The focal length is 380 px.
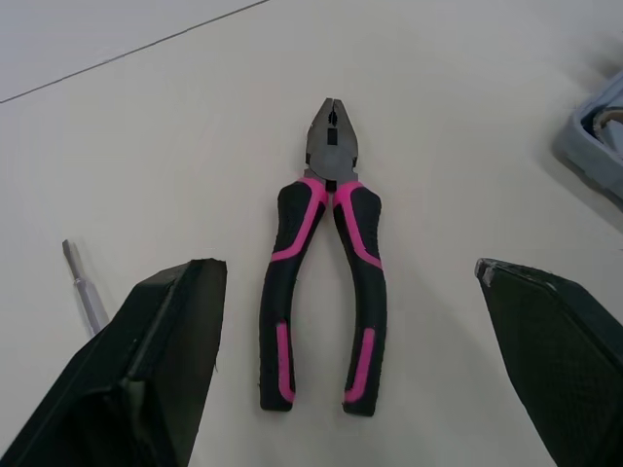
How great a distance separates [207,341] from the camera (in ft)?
0.276

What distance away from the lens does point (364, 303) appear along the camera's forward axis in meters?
0.159

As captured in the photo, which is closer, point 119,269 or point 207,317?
point 207,317

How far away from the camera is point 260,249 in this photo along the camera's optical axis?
0.624 ft

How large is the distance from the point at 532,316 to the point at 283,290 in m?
0.102

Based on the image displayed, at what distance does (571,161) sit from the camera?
216 mm

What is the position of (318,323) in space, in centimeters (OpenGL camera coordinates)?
(0.3, -4.0, -17.3)

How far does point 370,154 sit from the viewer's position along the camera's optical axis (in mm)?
223

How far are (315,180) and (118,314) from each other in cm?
13.1

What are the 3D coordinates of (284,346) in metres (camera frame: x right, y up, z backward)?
(-0.011, -0.044, -0.151)

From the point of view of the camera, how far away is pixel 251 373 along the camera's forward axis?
160mm

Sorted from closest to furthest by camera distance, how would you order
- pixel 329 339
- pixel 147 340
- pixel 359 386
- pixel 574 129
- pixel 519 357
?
pixel 147 340 → pixel 519 357 → pixel 359 386 → pixel 329 339 → pixel 574 129

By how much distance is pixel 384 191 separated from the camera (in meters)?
0.211

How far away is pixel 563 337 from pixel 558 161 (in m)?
0.186

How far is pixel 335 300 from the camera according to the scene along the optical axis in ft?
0.586

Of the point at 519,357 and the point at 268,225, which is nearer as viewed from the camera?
the point at 519,357

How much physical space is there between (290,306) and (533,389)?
0.102m

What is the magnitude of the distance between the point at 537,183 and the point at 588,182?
1.15 inches

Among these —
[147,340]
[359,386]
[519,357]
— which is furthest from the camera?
[359,386]

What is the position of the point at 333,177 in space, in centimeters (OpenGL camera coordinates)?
(1.0, 2.9, -19.0)

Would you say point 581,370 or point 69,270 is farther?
point 69,270

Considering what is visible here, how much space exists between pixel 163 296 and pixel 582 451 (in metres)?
0.077

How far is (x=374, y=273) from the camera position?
16.4 cm
